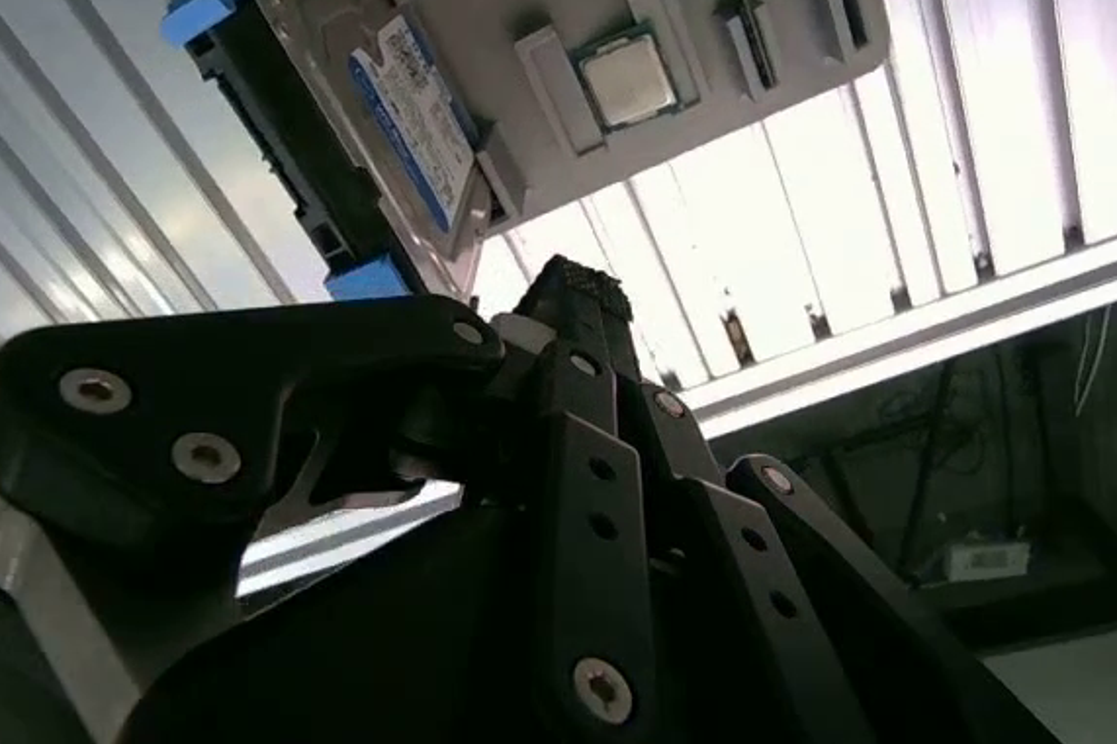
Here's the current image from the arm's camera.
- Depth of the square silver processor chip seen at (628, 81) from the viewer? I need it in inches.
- Roughly 12.4 inches.
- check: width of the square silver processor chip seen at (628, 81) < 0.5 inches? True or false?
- false
